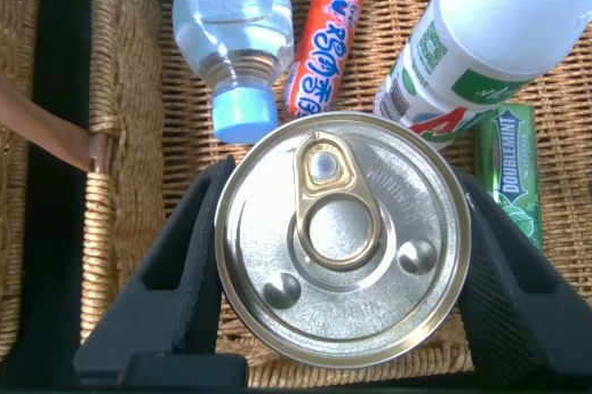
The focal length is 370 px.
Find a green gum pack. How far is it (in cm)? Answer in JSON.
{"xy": [511, 167], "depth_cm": 19.6}
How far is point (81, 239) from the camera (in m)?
0.208
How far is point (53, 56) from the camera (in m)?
0.228
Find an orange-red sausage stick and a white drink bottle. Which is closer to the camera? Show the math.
Orange-red sausage stick: at (321, 51), depth ≈ 19.8 cm
White drink bottle: at (480, 51), depth ≈ 12.2 cm
Depths: 12.2 < 19.8
Closer: white drink bottle
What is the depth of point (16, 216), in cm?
20.0
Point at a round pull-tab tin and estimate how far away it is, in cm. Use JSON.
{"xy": [343, 236], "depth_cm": 9.8}
